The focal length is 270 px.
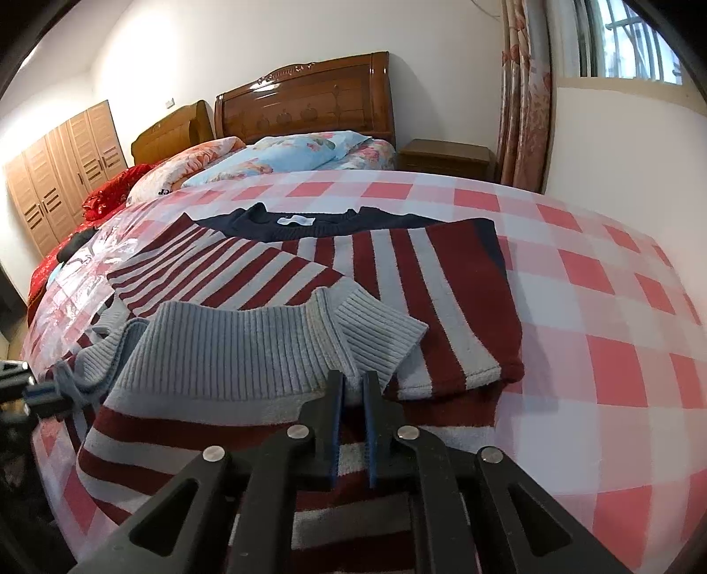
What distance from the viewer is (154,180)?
930 millimetres

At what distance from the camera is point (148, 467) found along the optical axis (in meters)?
0.100

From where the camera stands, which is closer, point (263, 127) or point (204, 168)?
point (204, 168)

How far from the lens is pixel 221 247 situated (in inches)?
9.52

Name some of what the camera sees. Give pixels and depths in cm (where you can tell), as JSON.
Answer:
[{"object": "grey ribbed hem", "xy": [230, 349], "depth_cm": 13.1}, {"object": "curtain", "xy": [526, 97]}, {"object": "sweater", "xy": [398, 274], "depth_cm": 18.5}, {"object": "wardrobe", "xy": [62, 177]}, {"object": "nightstand", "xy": [446, 159], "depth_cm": 112.7}]

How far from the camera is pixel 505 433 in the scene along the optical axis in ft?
0.364

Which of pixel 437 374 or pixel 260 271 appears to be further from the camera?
pixel 260 271

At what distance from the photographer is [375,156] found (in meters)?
1.177

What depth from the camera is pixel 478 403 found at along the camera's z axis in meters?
0.114

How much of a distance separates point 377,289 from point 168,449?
160 millimetres

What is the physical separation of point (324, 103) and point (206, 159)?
0.796m

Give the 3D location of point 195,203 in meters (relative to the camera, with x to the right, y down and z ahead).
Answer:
(-0.286, -0.193, 0.421)

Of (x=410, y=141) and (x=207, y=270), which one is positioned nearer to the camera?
(x=207, y=270)

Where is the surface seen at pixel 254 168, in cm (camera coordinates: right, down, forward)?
(-33.4, -48.7, 82.2)

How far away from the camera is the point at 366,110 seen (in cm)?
127.7

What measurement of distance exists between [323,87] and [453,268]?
67.24 inches

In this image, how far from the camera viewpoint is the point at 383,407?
0.313 feet

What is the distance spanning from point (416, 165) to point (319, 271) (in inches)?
50.81
